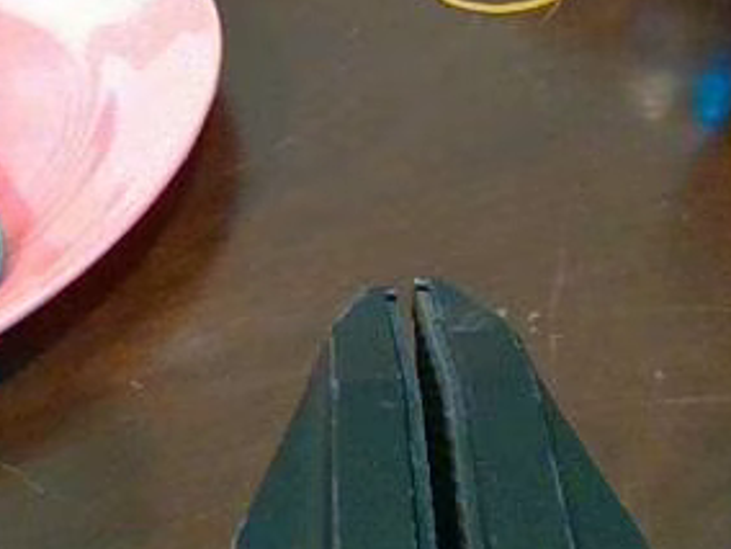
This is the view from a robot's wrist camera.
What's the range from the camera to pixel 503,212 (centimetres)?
Close to 24.0 cm.
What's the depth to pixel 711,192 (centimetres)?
24.3 cm, roughly.
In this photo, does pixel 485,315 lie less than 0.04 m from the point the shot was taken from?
Nope.
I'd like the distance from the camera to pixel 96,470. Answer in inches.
Its depth is about 7.7 in.
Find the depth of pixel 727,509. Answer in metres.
The camera is 0.188 m from pixel 727,509.
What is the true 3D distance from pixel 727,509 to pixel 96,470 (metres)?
~0.114 m
